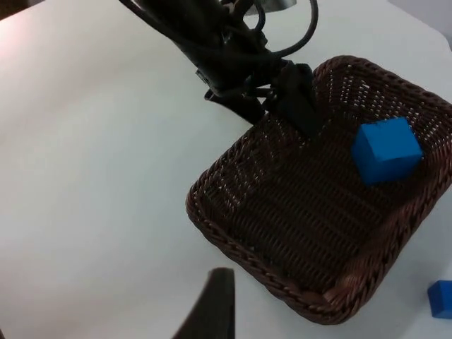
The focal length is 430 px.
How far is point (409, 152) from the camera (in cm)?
45.0
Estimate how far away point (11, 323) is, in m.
0.432
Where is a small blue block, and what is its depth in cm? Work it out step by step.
Pixel: (386, 152)
Edges: (353, 157), (418, 144)
Apparent size = √((418 - 353)² + (157 - 144)²) = 66 px
True size ≈ 7.1 cm
Depth = focal length × true size / apparent size = 430 × 7.1 / 66 = 46.3 cm
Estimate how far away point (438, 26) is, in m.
0.647
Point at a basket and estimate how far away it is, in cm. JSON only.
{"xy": [284, 204], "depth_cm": 48.2}
